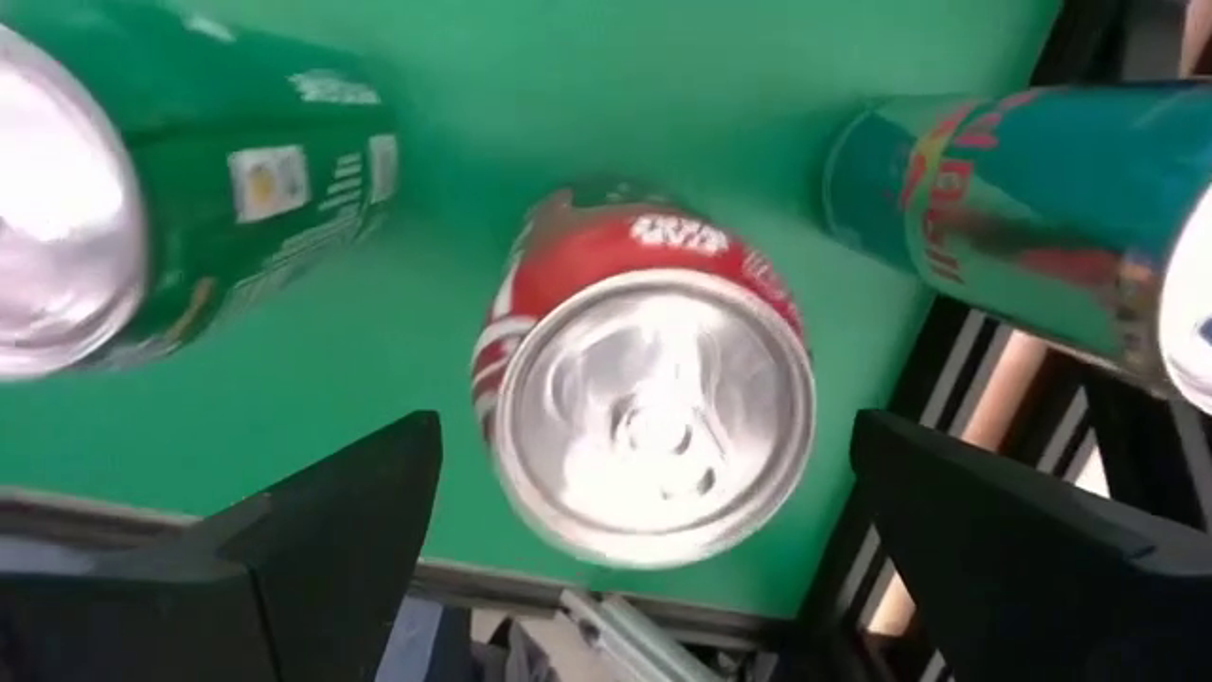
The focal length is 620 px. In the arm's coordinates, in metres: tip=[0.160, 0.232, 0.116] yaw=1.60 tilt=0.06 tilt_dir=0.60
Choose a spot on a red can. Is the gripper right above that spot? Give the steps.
Red can: pixel (650, 402)
Where the gripper would land: (661, 439)
Offset right in the image ≈ -0.003 m
Offset up in the image ≈ 0.009 m
Image right, in the arm's axes = (cos(yaw), sin(yaw)) = (cos(1.60), sin(1.60)) = (-0.029, 1.000)
Image up, in the arm's axes = (-sin(yaw), cos(yaw)) = (-1.000, -0.029)
Move = offset right * image right + offset up * image up = -0.003 * (-0.029, 1.000) + 0.009 * (-1.000, -0.029) = (-0.009, -0.003) m
Target = tip + move = (0.160, 0.232) + (-0.009, -0.003) = (0.151, 0.229) m
Length of the move = sqrt((-0.009)^2 + (-0.003)^2) = 0.009 m
Lined up (within 0.02 m)? 0.009 < 0.02, so yes
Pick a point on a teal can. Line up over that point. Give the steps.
Teal can: pixel (1025, 226)
Where the gripper would land: (661, 439)
Offset right in the image ≈ 0.068 m
Offset up in the image ≈ 0.034 m
Image right, in the arm's axes = (cos(yaw), sin(yaw)) = (cos(1.60), sin(1.60)) = (-0.029, 1.000)
Image up, in the arm's axes = (-sin(yaw), cos(yaw)) = (-1.000, -0.029)
Move = offset right * image right + offset up * image up = 0.068 * (-0.029, 1.000) + 0.034 * (-1.000, -0.029) = (-0.036, 0.067) m
Target = tip + move = (0.160, 0.232) + (-0.036, 0.067) = (0.124, 0.299) m
Length of the move = sqrt((-0.036)^2 + 0.067^2) = 0.076 m
Already lined up (within 0.02 m)? 0.076 >= 0.02, so no
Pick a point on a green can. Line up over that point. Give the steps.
Green can: pixel (190, 190)
Where the gripper would land: (661, 439)
Offset right in the image ≈ -0.074 m
Offset up in the image ≈ 0.043 m
Image right, in the arm's axes = (cos(yaw), sin(yaw)) = (cos(1.60), sin(1.60)) = (-0.029, 1.000)
Image up, in the arm's axes = (-sin(yaw), cos(yaw)) = (-1.000, -0.029)
Move = offset right * image right + offset up * image up = -0.074 * (-0.029, 1.000) + 0.043 * (-1.000, -0.029) = (-0.041, -0.075) m
Target = tip + move = (0.160, 0.232) + (-0.041, -0.075) = (0.119, 0.157) m
Length of the move = sqrt((-0.041)^2 + (-0.075)^2) = 0.085 m
Already lined up (within 0.02 m)? 0.085 >= 0.02, so no
